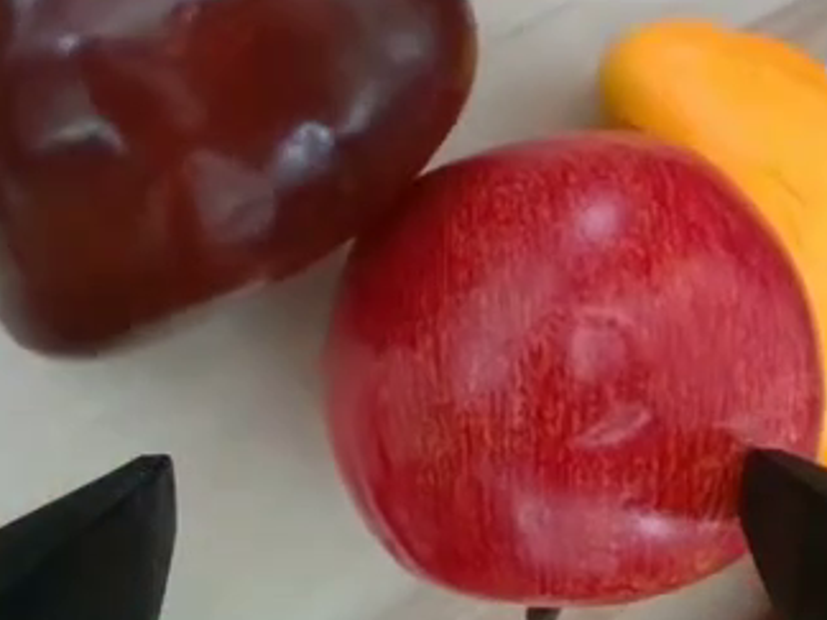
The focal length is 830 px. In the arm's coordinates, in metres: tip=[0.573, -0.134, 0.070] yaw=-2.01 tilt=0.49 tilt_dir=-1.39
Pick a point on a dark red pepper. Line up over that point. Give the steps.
Dark red pepper: pixel (159, 88)
Spot straight below the gripper: (455, 489)
Gap right in the picture: about -0.037 m
Gap up in the picture: about 0.050 m
Picture right, in the arm's axes = (cos(yaw), sin(yaw)) = (cos(-2.01), sin(-2.01)) = (-0.425, -0.905)
Picture up, in the arm's axes = (-sin(yaw), cos(yaw)) = (0.905, -0.425)
Move = gap right * picture right + gap up * picture up = -0.037 * (-0.425, -0.905) + 0.050 * (0.905, -0.425) = (0.061, 0.012) m
Goal = tip + move = (0.573, -0.134) + (0.061, 0.012) = (0.634, -0.122) m
Distance to move = sqrt(0.061^2 + 0.012^2) = 0.062 m
Already lined up (within 0.02 m)? 0.062 >= 0.02, so no
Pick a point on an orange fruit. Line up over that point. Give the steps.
Orange fruit: pixel (810, 213)
Spot straight below the gripper: (455, 489)
Gap right in the picture: about 0.084 m
Gap up in the picture: about 0.040 m
Picture right, in the arm's axes = (cos(yaw), sin(yaw)) = (cos(-2.01), sin(-2.01)) = (-0.425, -0.905)
Picture up, in the arm's axes = (-sin(yaw), cos(yaw)) = (0.905, -0.425)
Move = gap right * picture right + gap up * picture up = 0.084 * (-0.425, -0.905) + 0.040 * (0.905, -0.425) = (0.001, -0.093) m
Goal = tip + move = (0.573, -0.134) + (0.001, -0.093) = (0.574, -0.227) m
Distance to move = sqrt(0.001^2 + (-0.093)^2) = 0.093 m
Already lined up (within 0.02 m)? 0.093 >= 0.02, so no
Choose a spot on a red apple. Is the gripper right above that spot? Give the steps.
Red apple: pixel (578, 366)
Spot straight below the gripper: (455, 489)
Gap right in the picture: about 0.013 m
Gap up in the picture: about 0.017 m
Picture right, in the arm's axes = (cos(yaw), sin(yaw)) = (cos(-2.01), sin(-2.01)) = (-0.425, -0.905)
Picture up, in the arm's axes = (-sin(yaw), cos(yaw)) = (0.905, -0.425)
Move = gap right * picture right + gap up * picture up = 0.013 * (-0.425, -0.905) + 0.017 * (0.905, -0.425) = (0.010, -0.019) m
Goal = tip + move = (0.573, -0.134) + (0.010, -0.019) = (0.583, -0.153) m
Distance to move = sqrt(0.010^2 + (-0.019)^2) = 0.021 m
Lined up (within 0.02 m)? 0.021 >= 0.02, so no
